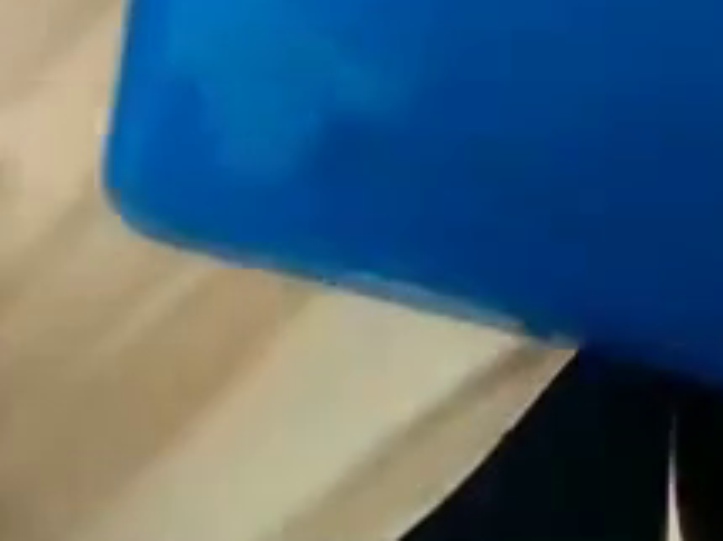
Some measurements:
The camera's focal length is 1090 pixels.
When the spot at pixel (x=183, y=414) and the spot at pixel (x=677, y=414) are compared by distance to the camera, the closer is the spot at pixel (x=677, y=414).
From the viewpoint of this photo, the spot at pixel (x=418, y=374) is 15.6 cm away.
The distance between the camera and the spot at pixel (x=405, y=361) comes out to 15.5 cm.
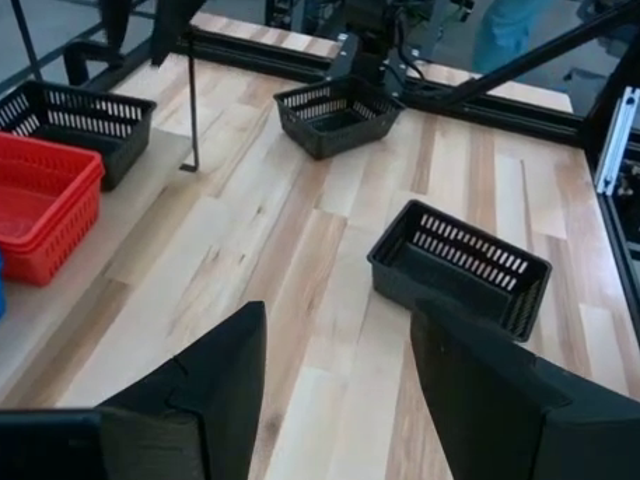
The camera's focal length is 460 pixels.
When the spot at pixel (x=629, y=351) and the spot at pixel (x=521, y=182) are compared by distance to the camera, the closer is the spot at pixel (x=629, y=351).
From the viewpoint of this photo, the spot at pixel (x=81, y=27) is 272.0 cm away.
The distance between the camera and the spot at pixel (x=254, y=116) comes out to 68.0 cm.
